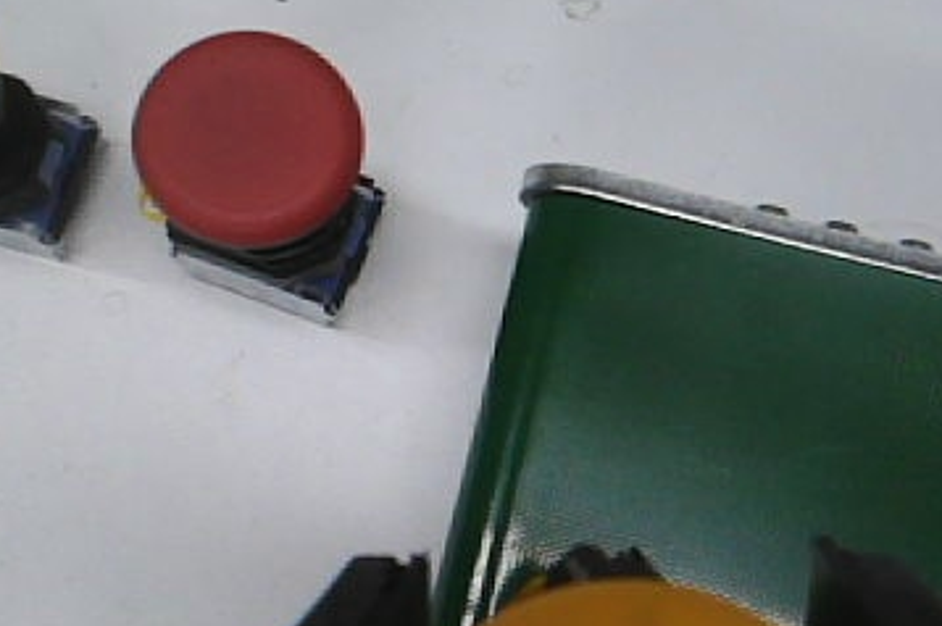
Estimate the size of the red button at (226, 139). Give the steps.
Physical size ≈ 3.8 cm
Opposite edges: (132, 139), (361, 139)
Size in the image = 361 - 132 = 229 px
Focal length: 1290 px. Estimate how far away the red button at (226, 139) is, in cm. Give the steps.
Distance from the camera = focal length * physical size / size in the image = 1290 * 3.8 / 229 = 21.4 cm
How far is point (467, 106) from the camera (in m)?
0.307
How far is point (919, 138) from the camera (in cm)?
31.8
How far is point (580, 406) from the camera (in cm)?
22.6
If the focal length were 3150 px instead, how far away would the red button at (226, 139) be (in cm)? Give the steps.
Distance from the camera = focal length * physical size / size in the image = 3150 * 3.8 / 229 = 52.3 cm
